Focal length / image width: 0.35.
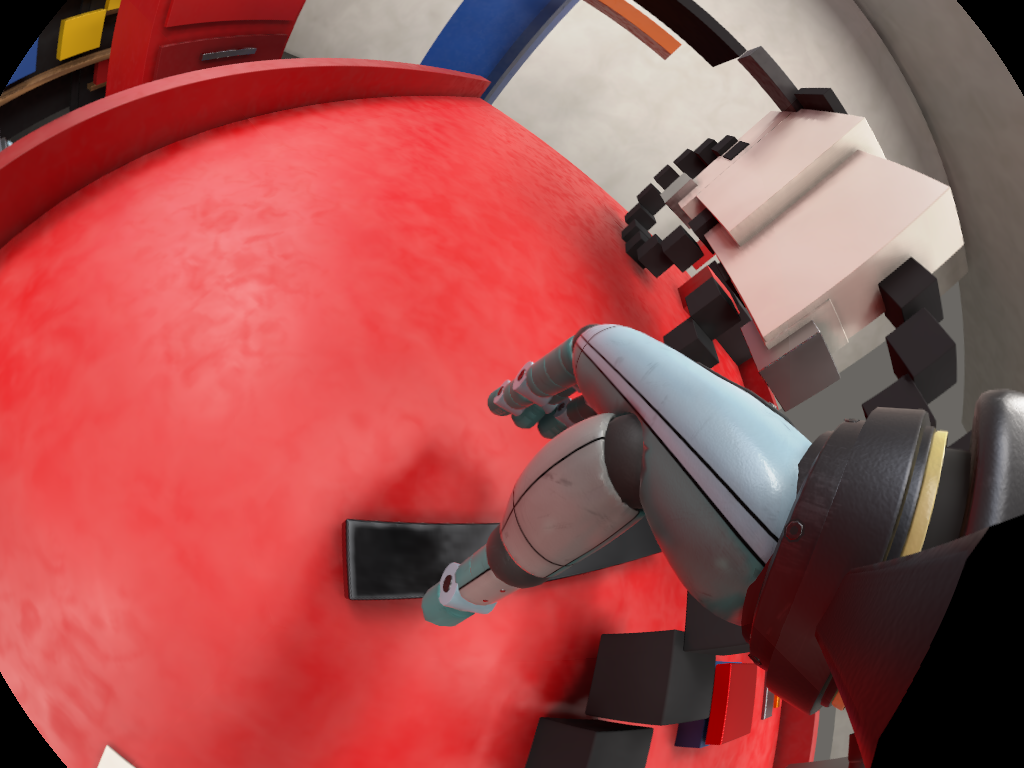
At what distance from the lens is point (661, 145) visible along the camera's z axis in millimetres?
2509

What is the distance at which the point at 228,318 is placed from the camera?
0.205 m

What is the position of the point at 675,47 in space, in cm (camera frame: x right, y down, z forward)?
(63.2, -130.1, 81.7)

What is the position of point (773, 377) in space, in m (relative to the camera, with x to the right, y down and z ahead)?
(0.335, -0.008, 0.368)

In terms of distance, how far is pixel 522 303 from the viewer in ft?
1.435

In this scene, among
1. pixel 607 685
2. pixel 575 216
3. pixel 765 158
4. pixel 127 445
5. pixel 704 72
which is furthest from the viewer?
pixel 704 72

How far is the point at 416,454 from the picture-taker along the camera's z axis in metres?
0.254

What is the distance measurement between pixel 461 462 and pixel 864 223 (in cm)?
56.6

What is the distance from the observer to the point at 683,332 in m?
0.558

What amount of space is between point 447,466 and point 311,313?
0.167 metres

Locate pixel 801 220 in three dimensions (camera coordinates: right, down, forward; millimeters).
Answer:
(450, -254, 378)

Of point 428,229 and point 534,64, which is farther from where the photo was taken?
point 534,64

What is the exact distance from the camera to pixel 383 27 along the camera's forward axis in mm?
2077

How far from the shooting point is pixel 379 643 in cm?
16.7

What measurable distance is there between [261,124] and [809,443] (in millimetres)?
628

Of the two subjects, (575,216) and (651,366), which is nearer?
(651,366)

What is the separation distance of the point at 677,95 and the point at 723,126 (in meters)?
0.501

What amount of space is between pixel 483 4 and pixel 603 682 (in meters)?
2.346

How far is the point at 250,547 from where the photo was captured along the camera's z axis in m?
0.152

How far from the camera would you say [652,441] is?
0.077 m

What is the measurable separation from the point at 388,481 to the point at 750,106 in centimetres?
378.0

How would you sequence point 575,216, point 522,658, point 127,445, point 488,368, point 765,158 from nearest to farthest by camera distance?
point 127,445
point 522,658
point 488,368
point 765,158
point 575,216
